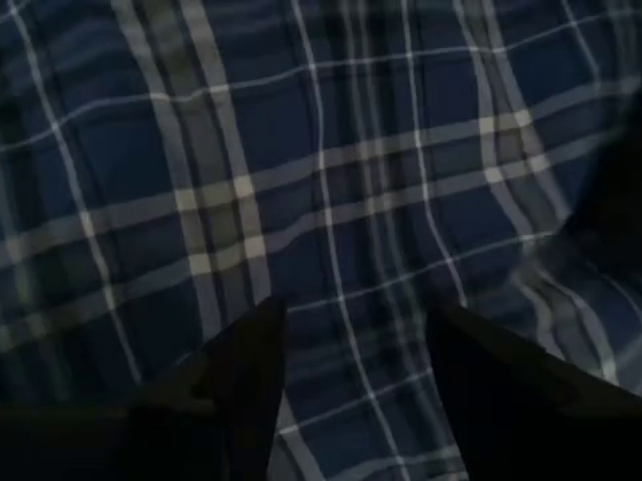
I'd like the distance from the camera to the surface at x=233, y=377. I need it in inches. 2.6 in
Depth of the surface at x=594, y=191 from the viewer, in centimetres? 18.3 cm
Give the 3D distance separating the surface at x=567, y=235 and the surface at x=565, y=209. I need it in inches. 0.5 in
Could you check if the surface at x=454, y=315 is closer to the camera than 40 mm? nope
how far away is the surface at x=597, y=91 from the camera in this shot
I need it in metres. 0.184 m
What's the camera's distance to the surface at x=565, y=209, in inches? 7.3 in
